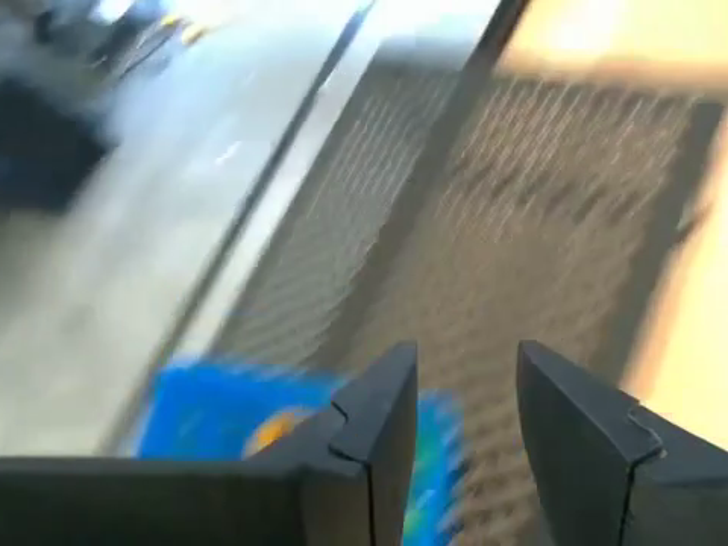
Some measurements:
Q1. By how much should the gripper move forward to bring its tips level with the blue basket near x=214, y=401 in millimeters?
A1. 108mm

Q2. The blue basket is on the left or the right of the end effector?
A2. left

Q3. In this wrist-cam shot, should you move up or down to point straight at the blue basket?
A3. down

